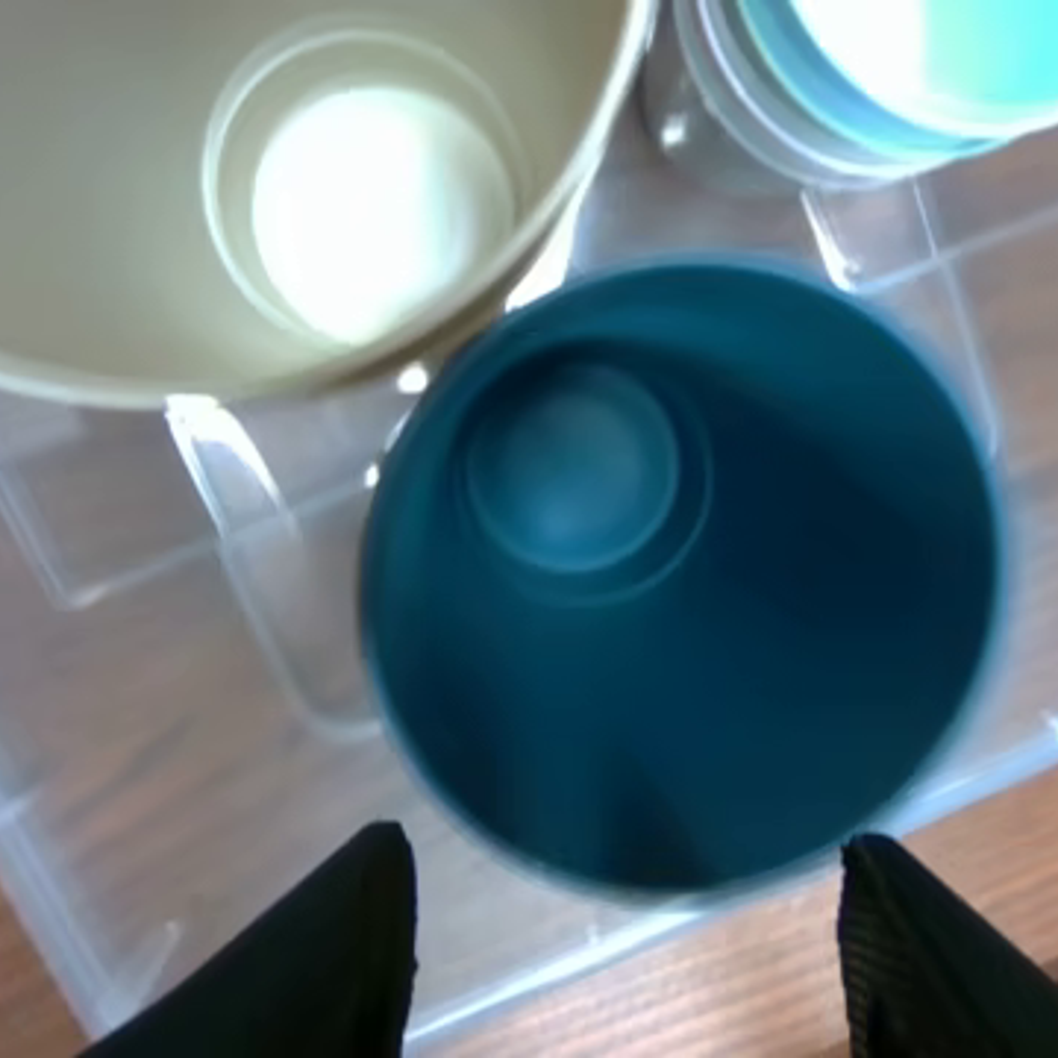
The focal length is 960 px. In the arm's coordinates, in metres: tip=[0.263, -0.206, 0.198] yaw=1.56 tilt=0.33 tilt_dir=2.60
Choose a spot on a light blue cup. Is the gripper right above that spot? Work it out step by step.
Light blue cup: at (921, 74)
Going straight down, the gripper lands at: (523, 543)
Error right in the image ≈ 0.059 m
Error up in the image ≈ 0.098 m
Image right, in the arm's axes = (cos(yaw), sin(yaw)) = (cos(1.56), sin(1.56)) = (0.011, 1.000)
Image up, in the arm's axes = (-sin(yaw), cos(yaw)) = (-1.000, 0.011)
Move = error right × image right + error up × image up = 0.059 × (0.011, 1.000) + 0.098 × (-1.000, 0.011) = (-0.097, 0.060) m
Target = tip + move = (0.263, -0.206) + (-0.097, 0.060) = (0.166, -0.146) m
Distance to move = √((-0.097)² + 0.060²) = 0.114 m
Lined up (within 0.02 m)? 0.114 ≥ 0.02, so no
